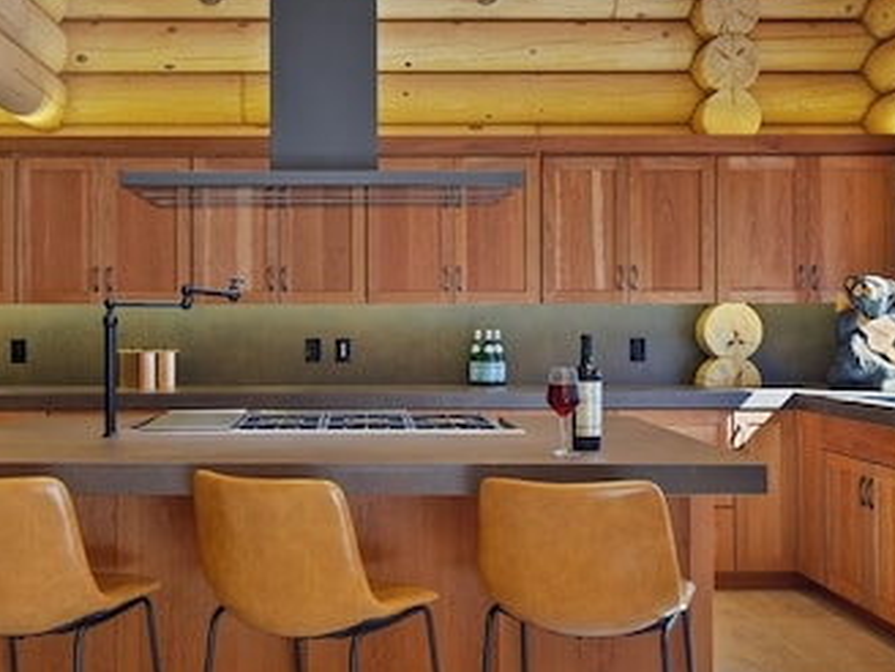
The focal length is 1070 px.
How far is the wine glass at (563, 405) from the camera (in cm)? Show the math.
Opposite edges: (561, 366), (561, 455)
True size ≈ 24.2 cm
Apparent size = 455 - 366 = 89 px
Depth = focal length * true size / apparent size = 1070 * 24.2 / 89 = 290.9 cm
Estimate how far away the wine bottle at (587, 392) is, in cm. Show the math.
Opposite edges: (587, 333), (587, 452)
True size ≈ 32.6 cm
Apparent size = 452 - 333 = 119 px
Depth = focal length * true size / apparent size = 1070 * 32.6 / 119 = 293.1 cm
